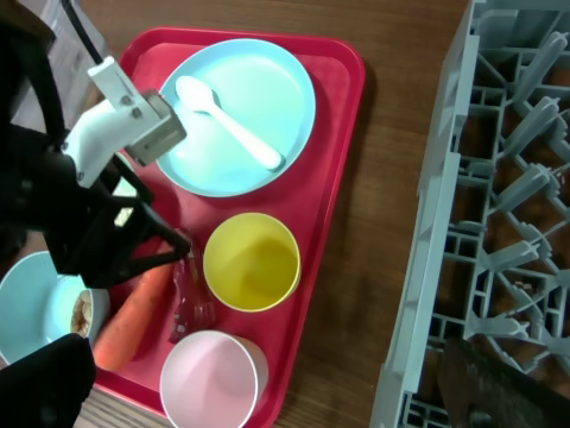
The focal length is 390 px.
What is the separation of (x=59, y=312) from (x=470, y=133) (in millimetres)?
446

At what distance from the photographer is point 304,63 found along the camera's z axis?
427mm

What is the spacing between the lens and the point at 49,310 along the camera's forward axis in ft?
1.258

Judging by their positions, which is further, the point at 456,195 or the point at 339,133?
the point at 339,133

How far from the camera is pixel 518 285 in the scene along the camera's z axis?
13.18 inches

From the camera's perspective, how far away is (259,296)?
1.152 feet

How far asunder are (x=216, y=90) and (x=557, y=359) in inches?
16.02

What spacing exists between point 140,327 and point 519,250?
31.9cm

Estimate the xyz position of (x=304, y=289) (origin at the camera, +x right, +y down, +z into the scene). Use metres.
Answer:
(0.017, 0.067, 0.345)

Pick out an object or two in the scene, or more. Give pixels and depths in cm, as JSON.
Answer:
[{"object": "white spoon", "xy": [245, 136], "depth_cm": 40.5}]

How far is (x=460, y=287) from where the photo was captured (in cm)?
34.1

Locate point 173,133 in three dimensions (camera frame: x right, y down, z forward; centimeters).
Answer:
(-7.6, -5.5, 25.8)

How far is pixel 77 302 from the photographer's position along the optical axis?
13.29 inches

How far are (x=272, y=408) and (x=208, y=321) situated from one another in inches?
3.90

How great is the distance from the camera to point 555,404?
0.064 metres

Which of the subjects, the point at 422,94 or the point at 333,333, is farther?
the point at 422,94

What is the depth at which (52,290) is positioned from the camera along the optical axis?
38.8 centimetres

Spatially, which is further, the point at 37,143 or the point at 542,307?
the point at 542,307
